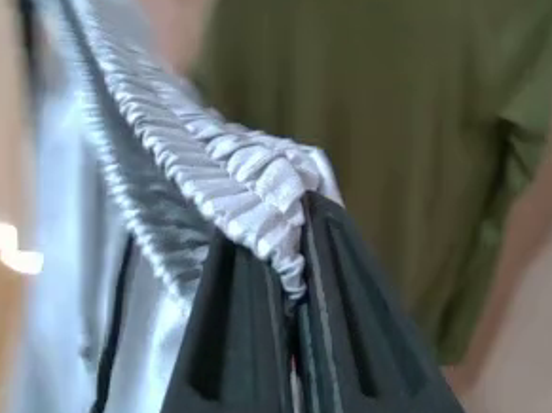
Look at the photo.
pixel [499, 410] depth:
919 millimeters
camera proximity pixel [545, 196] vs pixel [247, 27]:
pixel [247, 27]
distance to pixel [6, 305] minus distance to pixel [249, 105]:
833 millimeters
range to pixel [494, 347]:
874 millimeters
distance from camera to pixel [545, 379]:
862 millimeters
